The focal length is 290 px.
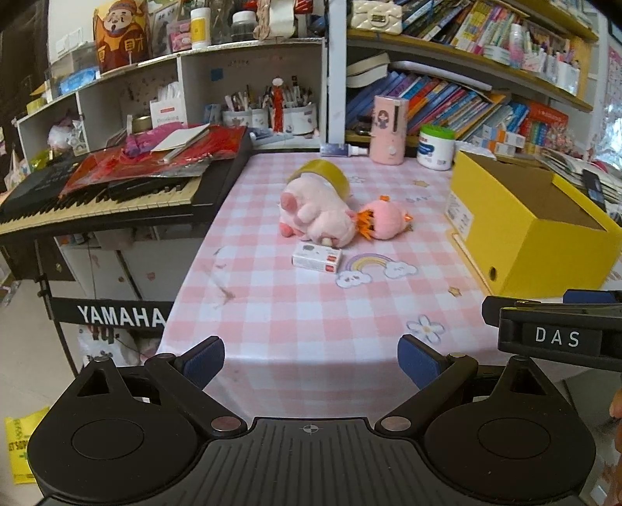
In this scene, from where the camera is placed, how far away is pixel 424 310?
0.982 ft

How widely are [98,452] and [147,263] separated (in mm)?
1158

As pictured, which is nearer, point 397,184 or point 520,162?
point 397,184

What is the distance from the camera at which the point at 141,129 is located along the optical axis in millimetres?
778

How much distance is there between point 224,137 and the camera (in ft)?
1.997

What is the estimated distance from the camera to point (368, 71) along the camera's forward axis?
0.614 meters

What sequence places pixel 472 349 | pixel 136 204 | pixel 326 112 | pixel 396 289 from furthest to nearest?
pixel 326 112, pixel 136 204, pixel 396 289, pixel 472 349

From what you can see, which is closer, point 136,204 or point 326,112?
point 136,204

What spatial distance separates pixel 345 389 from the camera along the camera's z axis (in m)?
0.276

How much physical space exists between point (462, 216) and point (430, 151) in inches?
12.08

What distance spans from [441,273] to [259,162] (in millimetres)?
497

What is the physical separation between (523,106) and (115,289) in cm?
173.0

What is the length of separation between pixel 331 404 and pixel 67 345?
1.202 metres

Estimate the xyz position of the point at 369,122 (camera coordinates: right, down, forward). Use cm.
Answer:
(15.3, -39.2, 70.2)

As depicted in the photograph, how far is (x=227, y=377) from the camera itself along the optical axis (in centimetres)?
26.7

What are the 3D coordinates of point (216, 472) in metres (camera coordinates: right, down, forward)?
(-0.018, 0.039, 0.044)

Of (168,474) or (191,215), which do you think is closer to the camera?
(168,474)

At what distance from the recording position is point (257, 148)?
0.747 meters

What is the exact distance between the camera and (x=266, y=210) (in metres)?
0.464

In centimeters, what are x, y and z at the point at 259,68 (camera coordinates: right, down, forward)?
(-17.7, -66.9, 79.2)

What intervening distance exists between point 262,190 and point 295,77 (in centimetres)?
52.4

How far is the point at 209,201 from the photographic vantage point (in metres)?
0.482

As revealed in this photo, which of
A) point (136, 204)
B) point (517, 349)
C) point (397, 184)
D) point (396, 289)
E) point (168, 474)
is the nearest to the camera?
point (168, 474)
